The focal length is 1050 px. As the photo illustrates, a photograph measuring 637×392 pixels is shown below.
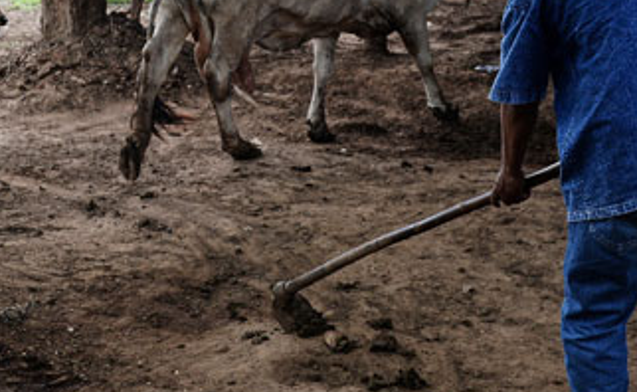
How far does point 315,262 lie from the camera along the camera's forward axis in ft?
16.1

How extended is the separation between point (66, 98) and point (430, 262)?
4.25 m

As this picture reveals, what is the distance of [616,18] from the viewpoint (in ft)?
8.87

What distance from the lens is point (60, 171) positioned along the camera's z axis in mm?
6348

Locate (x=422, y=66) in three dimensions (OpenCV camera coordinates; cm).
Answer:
(71, -89, 725)

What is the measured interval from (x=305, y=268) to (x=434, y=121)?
292 centimetres

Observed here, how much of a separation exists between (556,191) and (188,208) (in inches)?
78.2

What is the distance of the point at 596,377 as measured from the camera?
2941 mm

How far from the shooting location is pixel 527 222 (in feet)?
17.2

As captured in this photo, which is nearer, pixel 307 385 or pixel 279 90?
pixel 307 385

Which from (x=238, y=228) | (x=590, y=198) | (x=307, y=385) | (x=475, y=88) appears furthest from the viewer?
(x=475, y=88)

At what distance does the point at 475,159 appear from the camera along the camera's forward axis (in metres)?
6.71

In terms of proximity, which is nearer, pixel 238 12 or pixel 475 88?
pixel 238 12

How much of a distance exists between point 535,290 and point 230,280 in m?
1.33

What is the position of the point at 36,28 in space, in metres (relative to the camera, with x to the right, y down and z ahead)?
(-3.03, -1.80, 10.98)

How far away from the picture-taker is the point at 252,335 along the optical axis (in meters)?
4.08

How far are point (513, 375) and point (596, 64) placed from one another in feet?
4.78

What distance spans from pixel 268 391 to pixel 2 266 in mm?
1759

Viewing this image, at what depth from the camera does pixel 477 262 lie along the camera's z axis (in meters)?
4.84

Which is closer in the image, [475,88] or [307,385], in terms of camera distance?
[307,385]

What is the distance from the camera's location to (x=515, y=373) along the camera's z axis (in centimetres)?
384

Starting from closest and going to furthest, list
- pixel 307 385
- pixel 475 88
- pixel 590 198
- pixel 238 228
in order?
pixel 590 198
pixel 307 385
pixel 238 228
pixel 475 88

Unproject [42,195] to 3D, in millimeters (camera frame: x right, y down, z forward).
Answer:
(-1566, -3, 5835)
